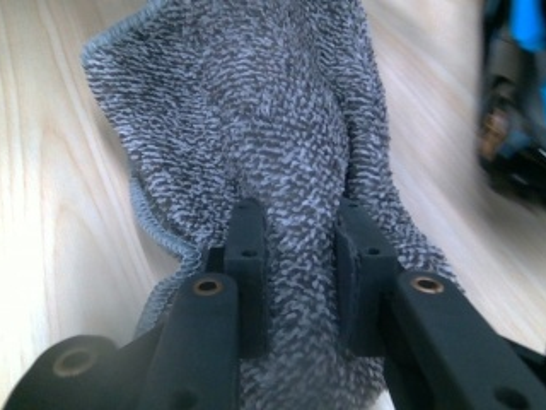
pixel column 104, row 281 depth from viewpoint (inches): 5
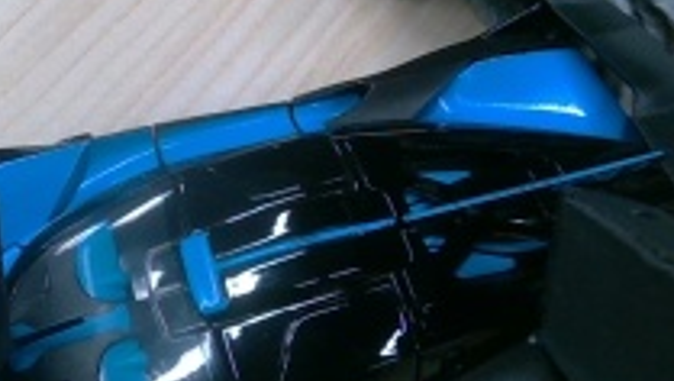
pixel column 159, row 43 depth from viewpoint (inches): 6
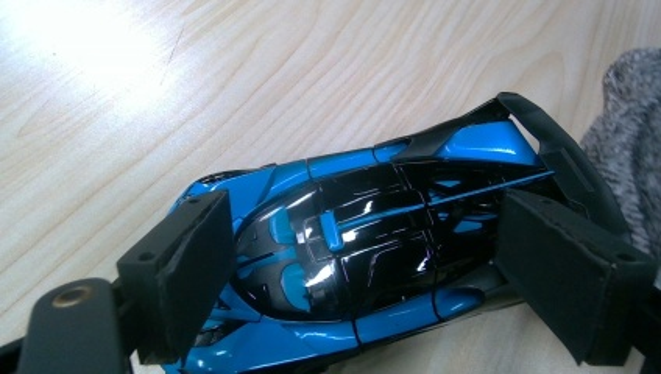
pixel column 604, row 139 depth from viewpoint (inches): 6
